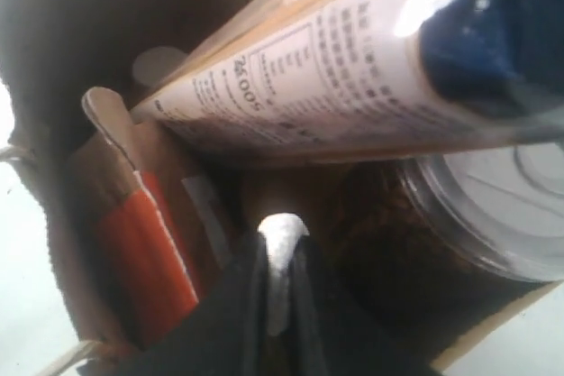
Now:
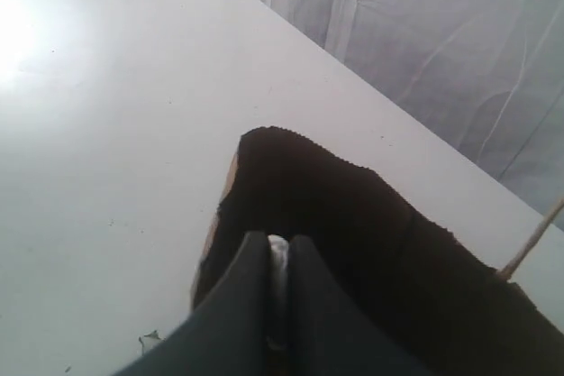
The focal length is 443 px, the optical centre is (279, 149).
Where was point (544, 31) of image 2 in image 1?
out of view
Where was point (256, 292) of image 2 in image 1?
on the gripper
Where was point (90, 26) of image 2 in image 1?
out of view
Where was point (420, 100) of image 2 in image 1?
out of view
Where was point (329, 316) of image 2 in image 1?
on the gripper
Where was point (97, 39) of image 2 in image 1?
out of view
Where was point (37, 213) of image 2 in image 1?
out of view
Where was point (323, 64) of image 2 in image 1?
out of view
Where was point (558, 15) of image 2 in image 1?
out of view
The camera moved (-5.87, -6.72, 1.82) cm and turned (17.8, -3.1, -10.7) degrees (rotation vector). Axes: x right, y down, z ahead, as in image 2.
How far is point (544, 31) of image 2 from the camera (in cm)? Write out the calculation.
In image 1: out of view, so can't triangulate
Depth by eye ≈ 58.3 cm
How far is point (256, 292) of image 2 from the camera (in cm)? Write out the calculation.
In image 1: it moves with the camera, so can't triangulate
Depth by eye ≈ 8.6 cm
